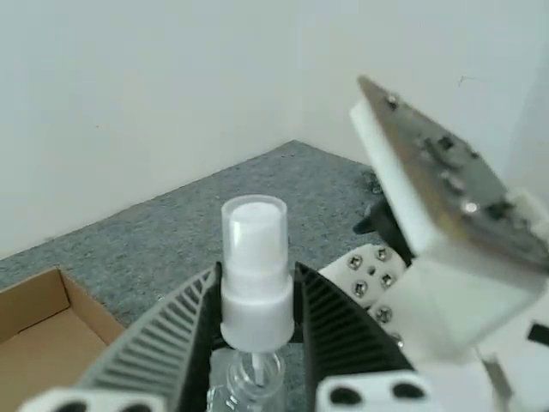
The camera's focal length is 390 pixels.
Q: In terms of distance to the camera, which is greater: the point at (x=146, y=133) or the point at (x=253, y=255)? Tell me briefly.
A: Looks like the point at (x=146, y=133).
Q: Give me the direct distance from the point at (x=527, y=45) to the point at (x=490, y=51). Use centimetres. Tell me briefly.
A: approx 4 centimetres
Q: So how far away from us is the point at (x=357, y=378) in this picture? Use centimetres. Tell me briefly.
A: The camera is 8 centimetres from the point at (x=357, y=378).
Q: Determine whether the point at (x=175, y=312) or the point at (x=527, y=45) is closer to the camera. Tell me briefly.
A: The point at (x=175, y=312) is nearer the lens.
